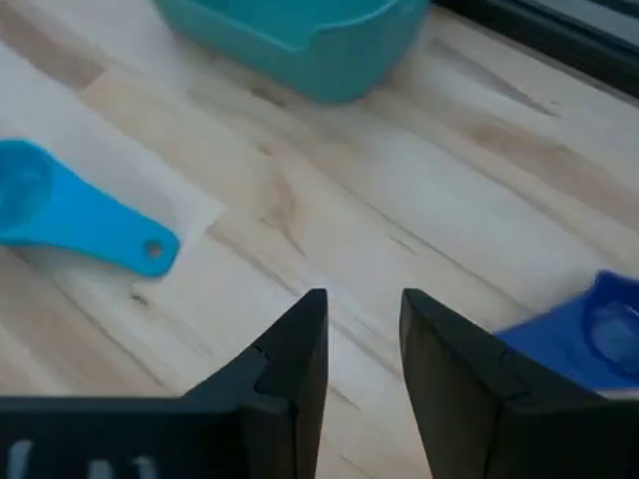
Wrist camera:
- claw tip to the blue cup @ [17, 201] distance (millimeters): 241
